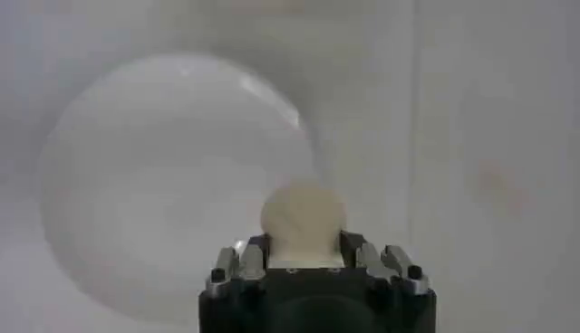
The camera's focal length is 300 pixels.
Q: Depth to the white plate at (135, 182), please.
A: roughly 33.5 centimetres
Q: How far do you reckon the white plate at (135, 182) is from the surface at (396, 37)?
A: roughly 43.1 centimetres
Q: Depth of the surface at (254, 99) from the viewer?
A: roughly 36.5 centimetres
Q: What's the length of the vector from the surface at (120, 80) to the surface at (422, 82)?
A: roughly 42.9 centimetres
